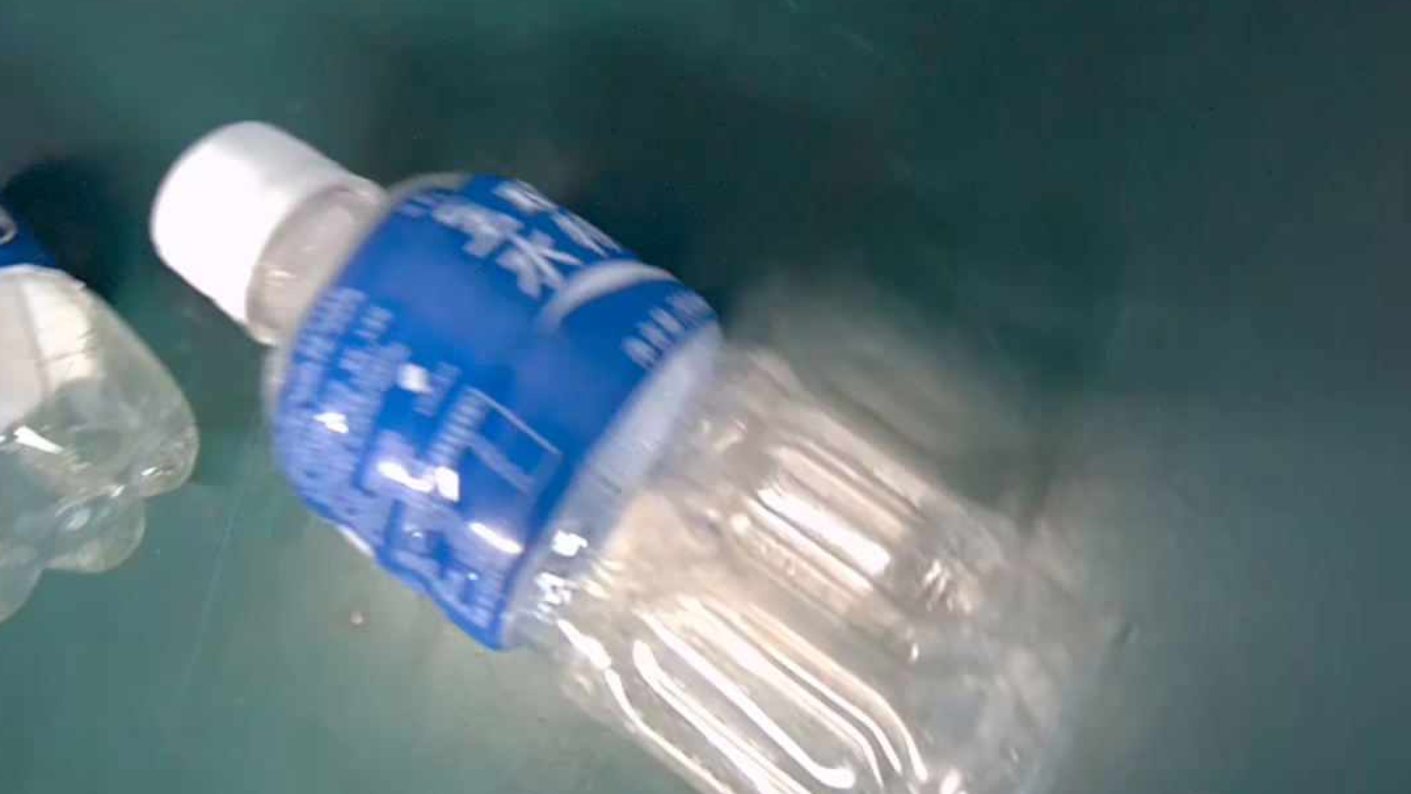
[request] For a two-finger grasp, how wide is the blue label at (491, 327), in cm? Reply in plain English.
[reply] A grasp on the blue label at (491, 327) requires a jaw opening of about 4.5 cm.
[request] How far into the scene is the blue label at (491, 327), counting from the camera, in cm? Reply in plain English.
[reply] The z-distance from the camera to the blue label at (491, 327) is 12.5 cm.
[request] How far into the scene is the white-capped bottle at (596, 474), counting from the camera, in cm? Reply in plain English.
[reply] The white-capped bottle at (596, 474) appears at a camera distance of 12.6 cm.
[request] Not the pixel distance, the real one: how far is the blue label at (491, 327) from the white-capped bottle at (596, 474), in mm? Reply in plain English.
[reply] The real-world distance between the blue label at (491, 327) and the white-capped bottle at (596, 474) is approximately 24 mm.
